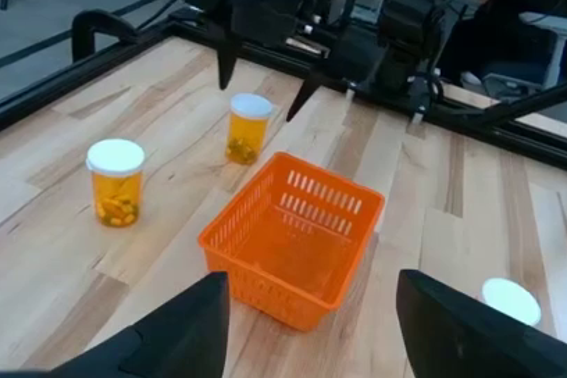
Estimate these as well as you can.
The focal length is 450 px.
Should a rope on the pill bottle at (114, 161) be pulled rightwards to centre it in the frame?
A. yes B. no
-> A
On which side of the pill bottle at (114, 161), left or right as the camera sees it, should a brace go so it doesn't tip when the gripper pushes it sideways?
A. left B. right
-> A
